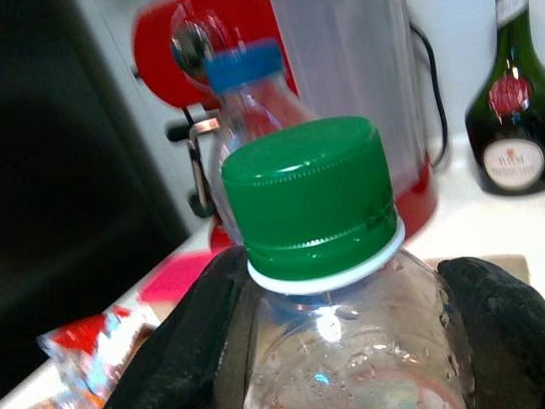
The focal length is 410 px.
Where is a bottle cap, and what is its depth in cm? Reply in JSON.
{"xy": [308, 186], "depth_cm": 6.2}
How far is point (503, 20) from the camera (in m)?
0.35
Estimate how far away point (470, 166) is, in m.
0.50
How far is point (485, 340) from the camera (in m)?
0.07
